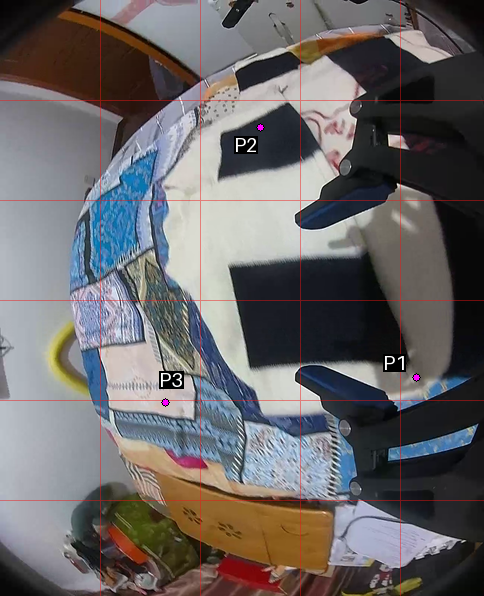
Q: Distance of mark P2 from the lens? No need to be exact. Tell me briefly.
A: Its depth is about 22 cm.
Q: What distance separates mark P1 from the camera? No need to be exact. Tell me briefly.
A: I'd estimate 14 cm.
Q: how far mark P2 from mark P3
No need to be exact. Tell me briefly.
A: I get 50 cm.
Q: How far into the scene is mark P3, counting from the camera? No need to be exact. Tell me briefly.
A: Depth: 42 cm.
